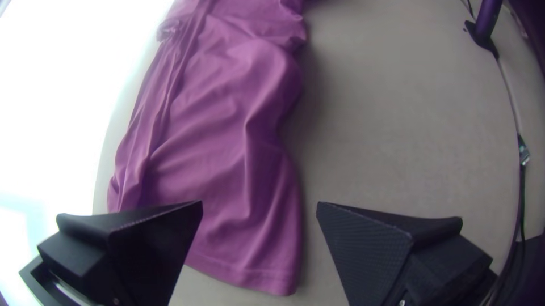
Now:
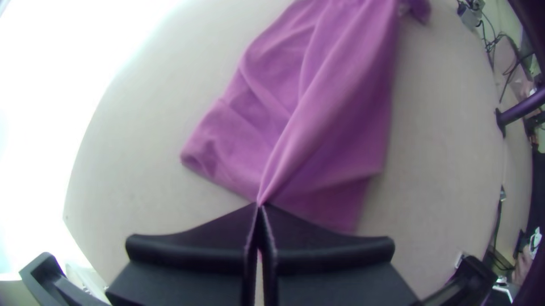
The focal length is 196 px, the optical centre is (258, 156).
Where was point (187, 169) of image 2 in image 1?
hidden
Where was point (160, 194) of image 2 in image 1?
hidden
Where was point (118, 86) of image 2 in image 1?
[99, 179]
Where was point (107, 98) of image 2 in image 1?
[96, 189]
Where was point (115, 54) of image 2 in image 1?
[95, 153]
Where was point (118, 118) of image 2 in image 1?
[102, 203]
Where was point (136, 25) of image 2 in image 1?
[101, 125]
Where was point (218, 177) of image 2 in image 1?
hidden
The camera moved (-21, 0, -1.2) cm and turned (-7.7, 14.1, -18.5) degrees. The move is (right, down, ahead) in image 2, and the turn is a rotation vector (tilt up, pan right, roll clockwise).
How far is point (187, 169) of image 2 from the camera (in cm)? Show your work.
Same point in image 1: hidden, so can't triangulate
Depth by eye ≈ 21.4 cm
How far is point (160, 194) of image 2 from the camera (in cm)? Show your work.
Same point in image 1: hidden, so can't triangulate
Depth by eye ≈ 21.3 cm
